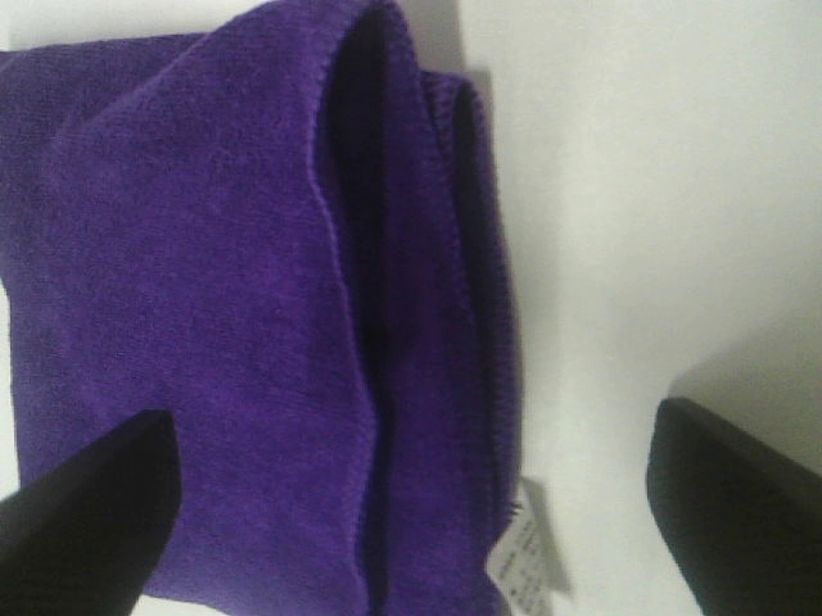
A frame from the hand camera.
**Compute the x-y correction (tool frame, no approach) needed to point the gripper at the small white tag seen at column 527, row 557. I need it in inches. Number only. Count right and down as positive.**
1.0, 1.3

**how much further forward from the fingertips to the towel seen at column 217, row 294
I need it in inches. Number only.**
2.0

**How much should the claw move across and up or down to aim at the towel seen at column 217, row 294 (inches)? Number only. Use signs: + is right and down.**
-1.9, -0.5

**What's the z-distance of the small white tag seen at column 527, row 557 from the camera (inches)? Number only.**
5.6

